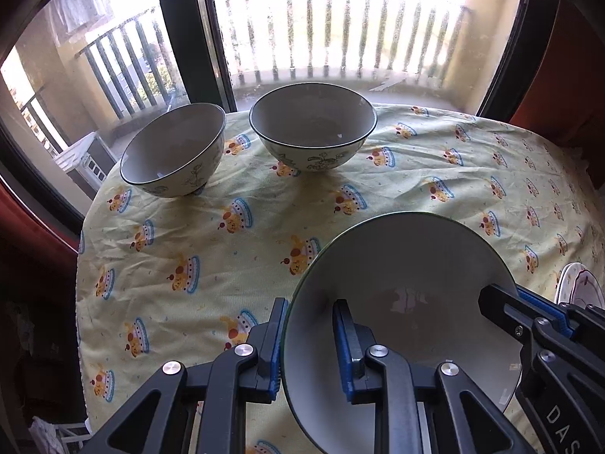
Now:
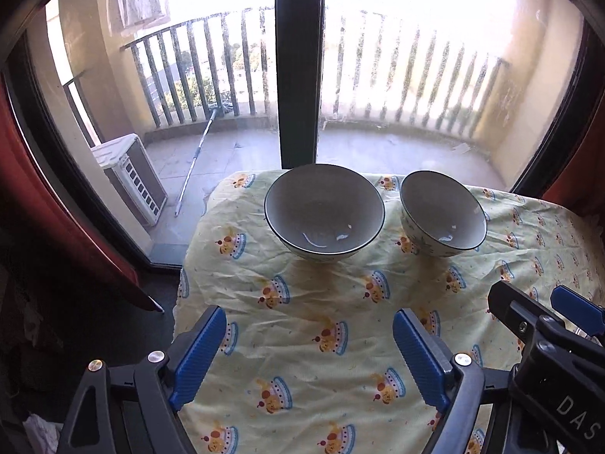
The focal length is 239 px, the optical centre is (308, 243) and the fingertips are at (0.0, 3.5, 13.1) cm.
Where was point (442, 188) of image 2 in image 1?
[326, 100]
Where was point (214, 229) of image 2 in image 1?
[108, 191]
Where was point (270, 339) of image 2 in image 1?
[135, 280]
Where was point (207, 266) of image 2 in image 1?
[99, 224]
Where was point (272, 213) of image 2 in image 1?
[127, 164]
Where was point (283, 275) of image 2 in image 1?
[153, 218]
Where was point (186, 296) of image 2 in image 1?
[82, 251]
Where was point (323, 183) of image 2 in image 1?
[182, 126]
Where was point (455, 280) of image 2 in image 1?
[351, 200]
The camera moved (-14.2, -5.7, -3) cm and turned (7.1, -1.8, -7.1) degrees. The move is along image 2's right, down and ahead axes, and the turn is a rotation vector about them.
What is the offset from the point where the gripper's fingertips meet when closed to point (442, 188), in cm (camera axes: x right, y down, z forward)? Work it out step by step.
Match in image 1: (326, 100)
Lens distortion: too large to triangulate
Depth: about 28.8 cm
Right of the camera: about 18.5 cm
Down from the camera: about -7.6 cm
Offset = (right, down, depth) - fingertips = (18.5, -7.6, 28.8) - (0.0, 3.5, 13.1) = (18.5, -11.1, 15.7) cm
Between the fingers? no
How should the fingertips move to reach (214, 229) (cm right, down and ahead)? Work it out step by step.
Match in image 1: (108, 191)
Lens distortion: too large to triangulate
Depth: about 28.7 cm
Right of the camera: about -12.0 cm
Down from the camera: about -1.8 cm
Offset = (right, down, depth) - fingertips = (-12.0, -1.8, 28.7) - (0.0, 3.5, 13.1) = (-12.0, -5.3, 15.6) cm
Between the fingers? no
